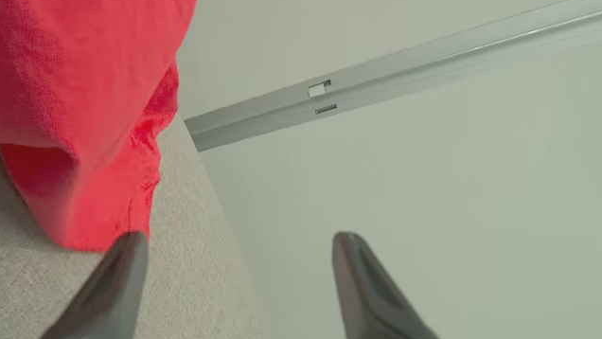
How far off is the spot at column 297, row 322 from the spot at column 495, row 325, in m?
0.414 metres

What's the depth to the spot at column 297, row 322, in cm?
Roughly 100.8 centimetres.

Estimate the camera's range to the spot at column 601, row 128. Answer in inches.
Its depth is about 31.9 inches.

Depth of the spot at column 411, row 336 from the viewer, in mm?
About 80 millimetres from the camera.

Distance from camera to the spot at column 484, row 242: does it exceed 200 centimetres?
No

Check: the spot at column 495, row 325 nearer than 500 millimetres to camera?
No

